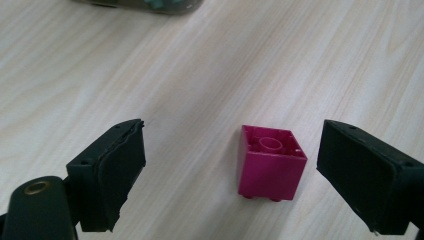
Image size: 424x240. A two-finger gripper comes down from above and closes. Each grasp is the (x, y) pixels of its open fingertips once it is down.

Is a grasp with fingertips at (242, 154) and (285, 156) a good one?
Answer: No

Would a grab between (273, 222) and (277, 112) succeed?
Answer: Yes

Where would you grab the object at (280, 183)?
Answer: [[220, 156], [309, 167]]

